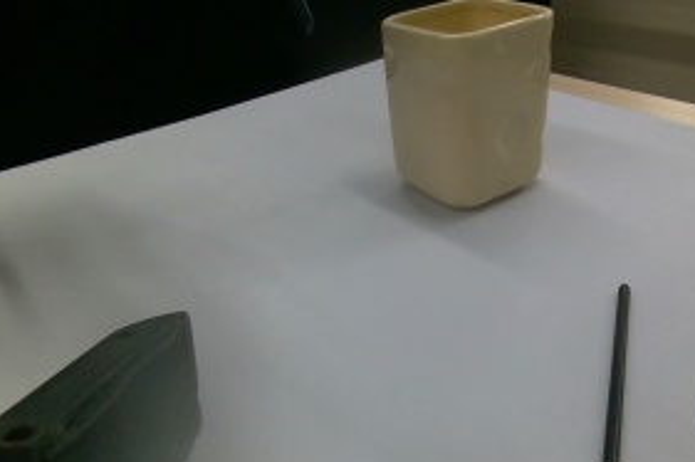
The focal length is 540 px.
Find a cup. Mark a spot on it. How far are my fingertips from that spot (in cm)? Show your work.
Where the fingertips would meet: at (444, 326), depth ≈ 11.2 cm
Cup: at (466, 45), depth ≈ 28.3 cm
Ahead = object depth - fingertip depth = 28.3 - 11.2 = 17.1 cm
Right of the fingertips ≈ 2.5 cm
Down from the fingertips ≈ -13.9 cm
Straight-line distance = √(ahead² + right² + down²) = √(17.1² + 2.5² + (-13.9)²) = 22.2 cm
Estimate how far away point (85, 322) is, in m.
0.297
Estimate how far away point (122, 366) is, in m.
0.063
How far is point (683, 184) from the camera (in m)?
0.354
